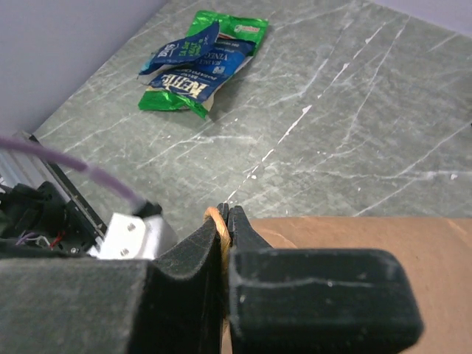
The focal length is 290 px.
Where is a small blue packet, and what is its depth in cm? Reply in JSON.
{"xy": [179, 51], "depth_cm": 60.5}
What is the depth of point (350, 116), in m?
0.519
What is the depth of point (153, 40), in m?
0.716
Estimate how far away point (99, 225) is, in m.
0.563
